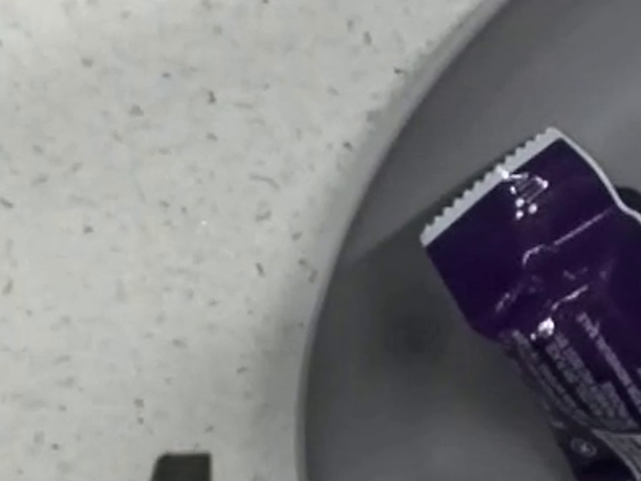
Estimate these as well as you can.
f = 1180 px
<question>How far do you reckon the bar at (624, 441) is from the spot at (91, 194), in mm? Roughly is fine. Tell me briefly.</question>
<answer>roughly 123 millimetres</answer>
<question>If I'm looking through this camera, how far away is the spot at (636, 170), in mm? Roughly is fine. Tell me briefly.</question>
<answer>Estimated at 248 millimetres.</answer>
